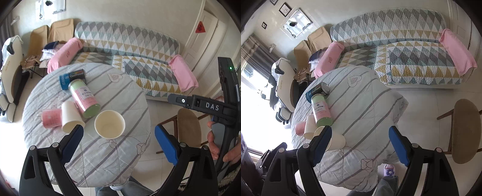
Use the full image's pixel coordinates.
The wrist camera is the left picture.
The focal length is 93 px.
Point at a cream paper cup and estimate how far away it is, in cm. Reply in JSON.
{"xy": [109, 124], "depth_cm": 22.7}
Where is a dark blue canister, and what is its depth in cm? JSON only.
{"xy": [72, 78], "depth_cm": 32.8}
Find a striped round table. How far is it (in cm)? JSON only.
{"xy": [123, 96], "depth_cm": 37.3}
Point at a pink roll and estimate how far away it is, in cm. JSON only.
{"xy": [51, 118], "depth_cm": 22.9}
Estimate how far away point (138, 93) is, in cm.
39.3
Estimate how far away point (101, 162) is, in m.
0.228
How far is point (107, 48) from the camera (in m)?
1.164
